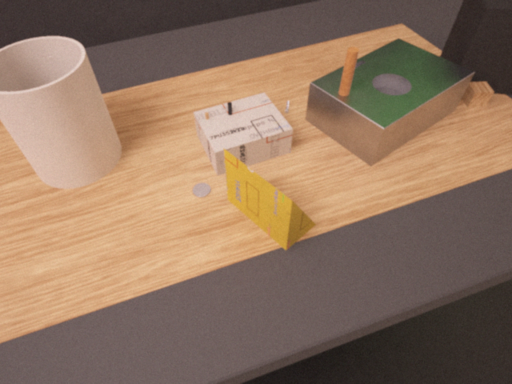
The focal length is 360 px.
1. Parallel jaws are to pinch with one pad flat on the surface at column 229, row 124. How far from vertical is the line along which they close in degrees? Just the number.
0
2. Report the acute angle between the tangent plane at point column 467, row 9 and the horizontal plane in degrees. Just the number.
90
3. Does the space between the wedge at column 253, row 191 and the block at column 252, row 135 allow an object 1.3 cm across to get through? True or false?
True
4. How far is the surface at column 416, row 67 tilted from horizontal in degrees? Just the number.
0
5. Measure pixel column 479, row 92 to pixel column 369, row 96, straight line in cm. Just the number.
14.6
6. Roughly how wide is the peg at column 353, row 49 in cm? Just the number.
1.0
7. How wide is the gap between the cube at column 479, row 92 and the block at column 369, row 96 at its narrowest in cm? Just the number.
1.6
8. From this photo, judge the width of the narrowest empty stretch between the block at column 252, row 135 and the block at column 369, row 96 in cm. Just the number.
4.0
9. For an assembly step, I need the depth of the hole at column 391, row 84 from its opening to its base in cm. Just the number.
1.6
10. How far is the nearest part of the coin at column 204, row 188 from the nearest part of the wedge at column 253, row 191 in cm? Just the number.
2.0
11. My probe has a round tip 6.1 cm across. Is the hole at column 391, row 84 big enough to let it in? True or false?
False
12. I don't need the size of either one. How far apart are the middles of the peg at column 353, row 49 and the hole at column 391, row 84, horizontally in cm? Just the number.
5.2
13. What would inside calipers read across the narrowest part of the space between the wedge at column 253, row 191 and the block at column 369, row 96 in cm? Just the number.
9.4
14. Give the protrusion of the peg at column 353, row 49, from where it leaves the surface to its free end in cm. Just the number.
4.7
